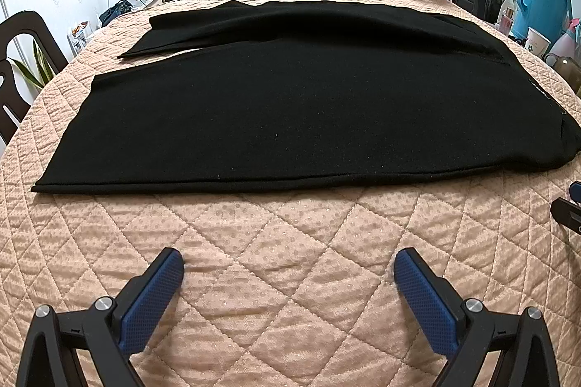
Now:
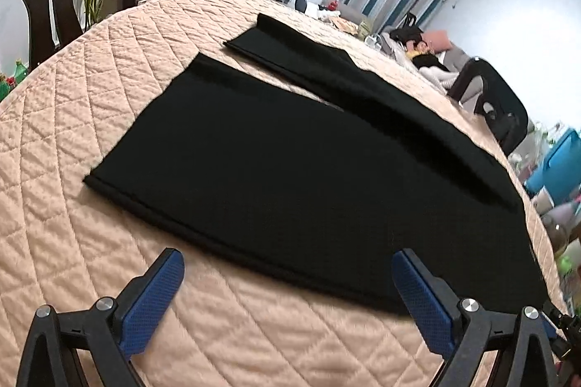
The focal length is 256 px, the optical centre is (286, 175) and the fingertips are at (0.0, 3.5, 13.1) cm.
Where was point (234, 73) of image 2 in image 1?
[121, 73]
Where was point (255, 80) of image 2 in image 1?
[139, 67]
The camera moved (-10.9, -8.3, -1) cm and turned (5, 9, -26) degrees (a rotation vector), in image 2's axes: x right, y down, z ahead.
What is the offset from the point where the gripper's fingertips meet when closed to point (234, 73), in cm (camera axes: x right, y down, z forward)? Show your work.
Same point in image 1: (121, 73)
Lens distortion: too large to triangulate
Depth by eye ≈ 22.0 cm
Right of the camera ≈ -4.9 cm
Down from the camera ≈ -9.5 cm
From the fingertips = (right, down, depth) - fingertips = (-4.9, -9.5, 22.0) - (0.0, 3.5, 13.1) = (-4.9, -13.0, 8.9) cm
Between the fingers? no
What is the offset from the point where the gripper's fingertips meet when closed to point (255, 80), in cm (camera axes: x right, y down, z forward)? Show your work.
Same point in image 1: (139, 67)
Lens distortion: too large to triangulate
Depth by eye ≈ 22.5 cm
Right of the camera ≈ -3.0 cm
Down from the camera ≈ -8.9 cm
From the fingertips = (right, down, depth) - fingertips = (-3.0, -8.9, 22.5) - (0.0, 3.5, 13.1) = (-3.0, -12.4, 9.4) cm
Between the fingers? no
